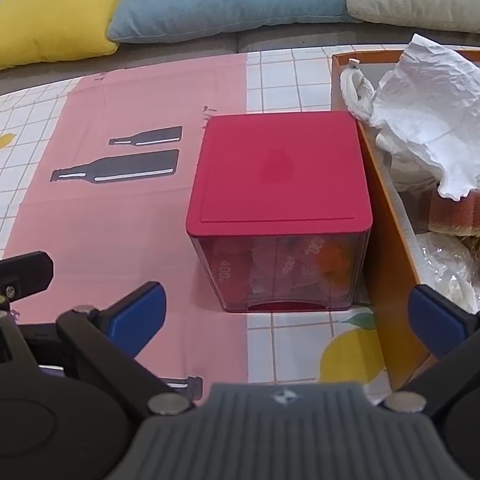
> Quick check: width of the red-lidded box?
roughly 11.8 centimetres
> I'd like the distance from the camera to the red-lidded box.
The red-lidded box sits about 25.7 centimetres away.
